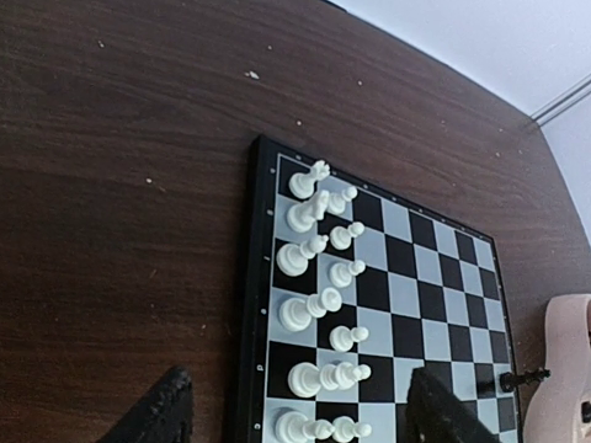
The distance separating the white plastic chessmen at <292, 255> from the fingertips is 14.7 cm.
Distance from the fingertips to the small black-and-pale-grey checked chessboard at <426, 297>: 23.4 cm.
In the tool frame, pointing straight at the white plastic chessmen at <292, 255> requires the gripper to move down.
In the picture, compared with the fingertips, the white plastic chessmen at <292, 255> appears higher.
